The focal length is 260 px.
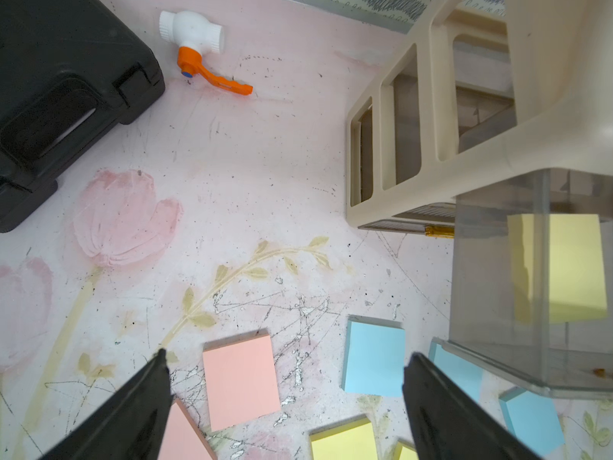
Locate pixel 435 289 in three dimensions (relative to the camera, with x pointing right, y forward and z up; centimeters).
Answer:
(18.0, 38.1, -7.9)

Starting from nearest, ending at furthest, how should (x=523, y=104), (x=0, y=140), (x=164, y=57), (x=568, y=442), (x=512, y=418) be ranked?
(x=523, y=104), (x=0, y=140), (x=164, y=57), (x=512, y=418), (x=568, y=442)

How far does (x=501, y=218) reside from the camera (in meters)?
0.163

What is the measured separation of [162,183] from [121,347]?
0.174 meters

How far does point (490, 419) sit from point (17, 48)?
15.71 inches

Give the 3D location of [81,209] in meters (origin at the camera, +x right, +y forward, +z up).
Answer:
(-0.251, 0.268, 0.022)

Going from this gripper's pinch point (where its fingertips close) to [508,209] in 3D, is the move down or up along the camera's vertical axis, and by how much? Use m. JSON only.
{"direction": "up", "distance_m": 0.060}

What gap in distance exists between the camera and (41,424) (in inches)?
9.31

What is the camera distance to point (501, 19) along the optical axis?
0.753 feet

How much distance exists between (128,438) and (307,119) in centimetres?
35.7

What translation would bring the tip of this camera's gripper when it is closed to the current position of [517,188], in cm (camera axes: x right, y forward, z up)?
(12.5, 5.8, 7.1)

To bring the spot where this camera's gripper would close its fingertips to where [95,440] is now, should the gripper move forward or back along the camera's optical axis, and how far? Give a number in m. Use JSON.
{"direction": "back", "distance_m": 0.040}

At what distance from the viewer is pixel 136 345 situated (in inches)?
10.55

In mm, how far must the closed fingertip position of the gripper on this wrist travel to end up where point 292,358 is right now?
237

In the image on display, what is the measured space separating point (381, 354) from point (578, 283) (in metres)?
0.199

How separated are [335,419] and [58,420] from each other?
0.291m

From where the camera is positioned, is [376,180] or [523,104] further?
[376,180]

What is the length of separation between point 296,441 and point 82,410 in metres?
0.227

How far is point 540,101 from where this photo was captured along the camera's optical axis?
0.141m

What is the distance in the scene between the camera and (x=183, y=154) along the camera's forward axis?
306 mm

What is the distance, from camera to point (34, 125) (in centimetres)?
23.1

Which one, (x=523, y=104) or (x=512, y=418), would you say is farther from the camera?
(x=512, y=418)

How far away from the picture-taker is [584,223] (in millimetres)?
219

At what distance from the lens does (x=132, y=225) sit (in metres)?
0.281

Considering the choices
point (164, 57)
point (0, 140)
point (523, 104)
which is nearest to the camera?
point (523, 104)

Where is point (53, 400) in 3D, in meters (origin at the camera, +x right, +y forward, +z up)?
(-0.252, 0.242, -0.159)
